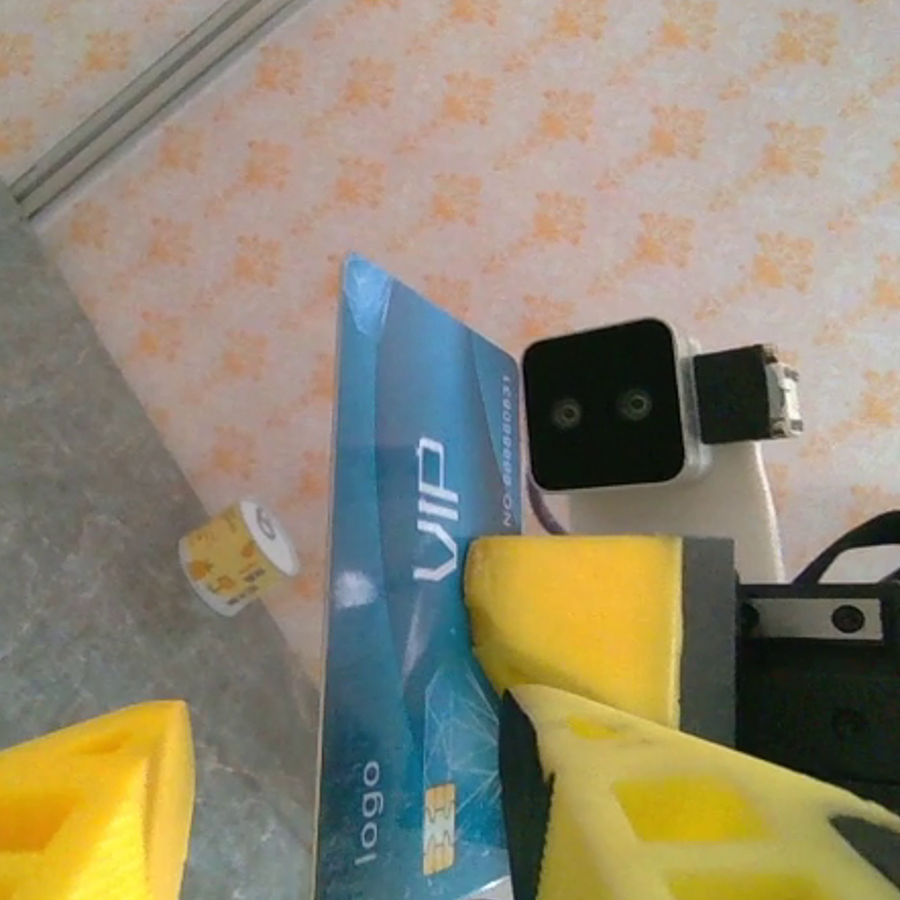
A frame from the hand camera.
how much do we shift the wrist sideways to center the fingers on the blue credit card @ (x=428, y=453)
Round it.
1 cm right
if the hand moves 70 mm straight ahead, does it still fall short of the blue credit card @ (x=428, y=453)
No
